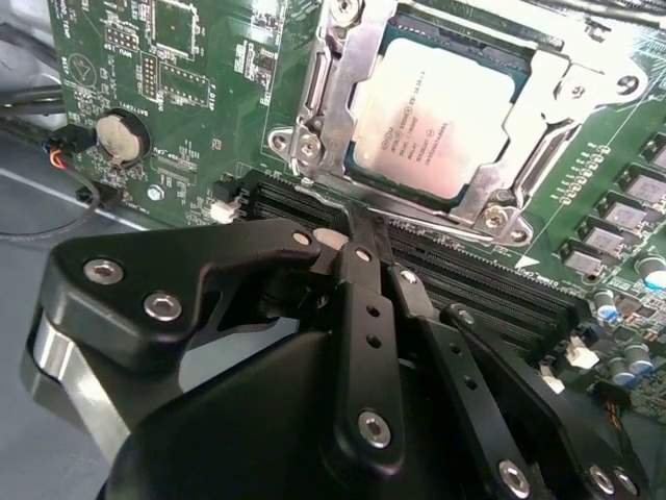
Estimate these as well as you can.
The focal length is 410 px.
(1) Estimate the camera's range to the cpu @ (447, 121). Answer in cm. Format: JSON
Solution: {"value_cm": 12.7}
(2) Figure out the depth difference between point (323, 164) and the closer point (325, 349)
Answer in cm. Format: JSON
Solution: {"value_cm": 6.5}
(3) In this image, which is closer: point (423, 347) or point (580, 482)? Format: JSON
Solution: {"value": "point (580, 482)"}
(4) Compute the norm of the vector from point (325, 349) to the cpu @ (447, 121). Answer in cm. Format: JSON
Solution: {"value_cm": 8.2}
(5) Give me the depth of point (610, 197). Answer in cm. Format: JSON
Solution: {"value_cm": 13.2}
